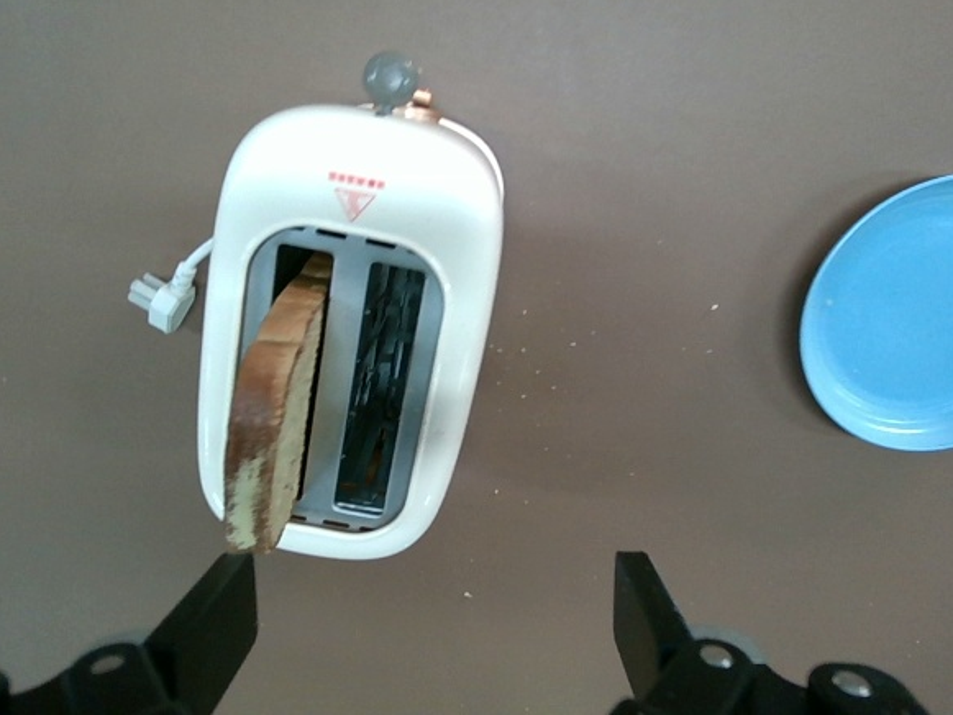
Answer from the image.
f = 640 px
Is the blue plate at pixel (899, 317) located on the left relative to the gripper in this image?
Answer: No.
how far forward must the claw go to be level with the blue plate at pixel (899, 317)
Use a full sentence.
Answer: Depth-wise, along the approach, the blue plate at pixel (899, 317) lies in front of the fingers by 0.290 m.
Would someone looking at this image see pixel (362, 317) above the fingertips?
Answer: Yes.
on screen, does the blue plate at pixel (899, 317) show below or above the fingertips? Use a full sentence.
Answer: In the image, the blue plate at pixel (899, 317) is above the fingertips.
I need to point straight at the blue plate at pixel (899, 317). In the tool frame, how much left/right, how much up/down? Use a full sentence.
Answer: The alignment correction needed for the blue plate at pixel (899, 317) in the gripper's own frame is 0.311 m to the right and 0.045 m up.
